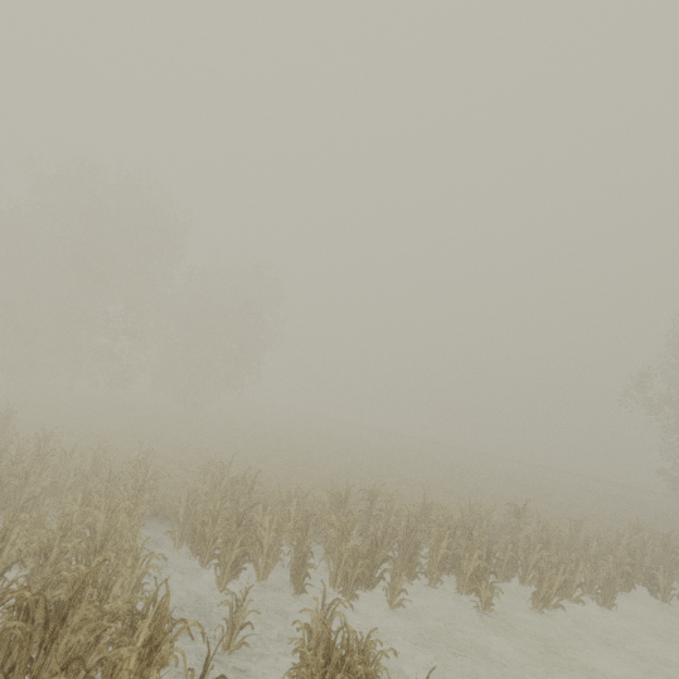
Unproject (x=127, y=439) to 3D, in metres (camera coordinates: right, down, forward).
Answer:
(-10.16, 4.83, 19.99)

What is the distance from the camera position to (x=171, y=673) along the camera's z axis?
22.0 feet

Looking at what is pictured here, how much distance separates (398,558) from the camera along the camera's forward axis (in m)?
11.3

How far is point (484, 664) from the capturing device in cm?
864

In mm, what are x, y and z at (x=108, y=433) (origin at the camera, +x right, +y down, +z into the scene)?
(-10684, 4423, 19320)

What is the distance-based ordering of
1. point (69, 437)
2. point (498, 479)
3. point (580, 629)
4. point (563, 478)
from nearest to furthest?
point (580, 629) < point (69, 437) < point (498, 479) < point (563, 478)

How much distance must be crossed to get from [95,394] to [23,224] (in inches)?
557

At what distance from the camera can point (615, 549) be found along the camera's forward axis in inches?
498

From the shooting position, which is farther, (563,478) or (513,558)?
(563,478)

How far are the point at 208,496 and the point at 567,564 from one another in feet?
35.1

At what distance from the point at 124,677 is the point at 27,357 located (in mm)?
30641

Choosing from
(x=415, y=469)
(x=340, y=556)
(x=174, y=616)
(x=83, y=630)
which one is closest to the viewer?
(x=83, y=630)

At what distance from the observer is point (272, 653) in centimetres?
762

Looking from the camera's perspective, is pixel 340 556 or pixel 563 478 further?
pixel 563 478

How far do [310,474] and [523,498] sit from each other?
42.0 ft

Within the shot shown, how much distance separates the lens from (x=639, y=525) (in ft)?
50.8

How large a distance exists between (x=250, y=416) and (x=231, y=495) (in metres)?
31.4

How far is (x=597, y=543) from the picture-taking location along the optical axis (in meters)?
14.6

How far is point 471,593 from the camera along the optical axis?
10.7m

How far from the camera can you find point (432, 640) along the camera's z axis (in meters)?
9.07

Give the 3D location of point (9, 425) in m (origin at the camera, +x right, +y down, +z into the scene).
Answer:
(-12.18, 3.19, 15.53)

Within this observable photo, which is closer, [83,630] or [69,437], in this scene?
[83,630]
